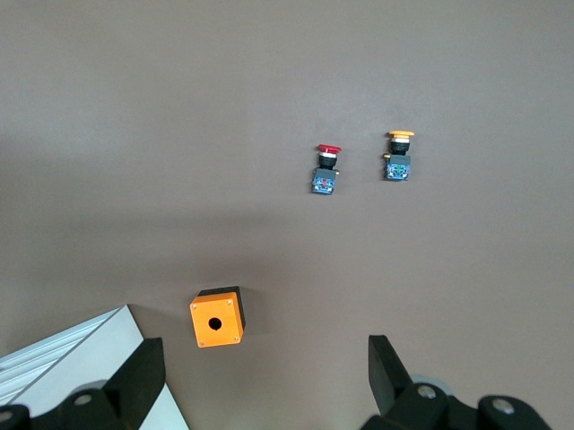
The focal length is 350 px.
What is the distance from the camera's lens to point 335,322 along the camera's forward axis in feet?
2.053

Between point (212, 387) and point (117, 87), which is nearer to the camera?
point (117, 87)

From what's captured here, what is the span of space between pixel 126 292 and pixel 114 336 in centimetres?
9.0

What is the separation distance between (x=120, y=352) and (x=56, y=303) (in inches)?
7.31

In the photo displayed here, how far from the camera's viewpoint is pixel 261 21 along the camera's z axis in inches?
21.63

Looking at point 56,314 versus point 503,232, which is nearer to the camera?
point 503,232

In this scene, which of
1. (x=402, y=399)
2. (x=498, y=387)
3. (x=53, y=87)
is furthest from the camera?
(x=498, y=387)

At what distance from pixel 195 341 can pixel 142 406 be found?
551 mm

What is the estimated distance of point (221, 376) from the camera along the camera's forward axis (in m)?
0.650

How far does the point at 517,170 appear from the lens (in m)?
0.571

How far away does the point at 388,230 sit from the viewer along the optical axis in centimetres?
59.5

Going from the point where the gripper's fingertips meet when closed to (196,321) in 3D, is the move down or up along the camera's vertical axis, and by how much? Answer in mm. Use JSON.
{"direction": "down", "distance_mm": 112}

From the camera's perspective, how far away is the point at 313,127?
0.572 metres

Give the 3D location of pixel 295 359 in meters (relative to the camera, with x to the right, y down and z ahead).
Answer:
(0.012, 0.265, 0.640)

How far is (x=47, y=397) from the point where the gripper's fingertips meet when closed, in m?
0.388

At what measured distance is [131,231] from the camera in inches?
24.09

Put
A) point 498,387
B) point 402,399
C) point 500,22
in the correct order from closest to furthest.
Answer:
1. point 402,399
2. point 500,22
3. point 498,387

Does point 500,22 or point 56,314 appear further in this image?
point 56,314

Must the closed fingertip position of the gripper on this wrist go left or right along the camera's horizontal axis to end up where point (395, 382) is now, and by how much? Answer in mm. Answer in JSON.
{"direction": "right", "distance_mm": 46}

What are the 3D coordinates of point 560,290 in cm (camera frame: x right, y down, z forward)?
(47.5, 13.0, 60.0)

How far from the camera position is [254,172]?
0.588m

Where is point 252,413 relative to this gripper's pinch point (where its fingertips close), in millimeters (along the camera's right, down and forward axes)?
(-59, 319, 497)

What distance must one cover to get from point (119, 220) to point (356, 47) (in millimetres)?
495

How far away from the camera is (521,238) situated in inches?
23.17

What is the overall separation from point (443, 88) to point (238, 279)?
470 mm

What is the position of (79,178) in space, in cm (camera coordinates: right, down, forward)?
(-36.6, -6.6, 60.0)

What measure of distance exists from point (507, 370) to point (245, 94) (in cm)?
67.6
